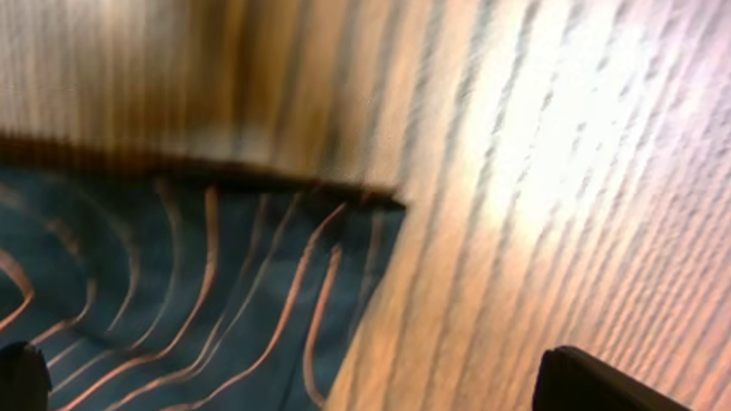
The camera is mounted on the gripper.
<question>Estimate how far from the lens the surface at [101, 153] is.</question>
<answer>It's roughly 12.0cm from the lens.</answer>
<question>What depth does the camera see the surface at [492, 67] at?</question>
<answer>12.5cm from the camera.</answer>
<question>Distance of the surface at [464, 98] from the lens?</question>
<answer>Its depth is about 12.8cm.</answer>
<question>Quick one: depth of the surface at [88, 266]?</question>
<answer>13.3cm or so.</answer>
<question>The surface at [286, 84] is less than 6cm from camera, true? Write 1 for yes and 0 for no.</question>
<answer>0</answer>
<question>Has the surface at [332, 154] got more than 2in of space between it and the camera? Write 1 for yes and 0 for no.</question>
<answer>1</answer>
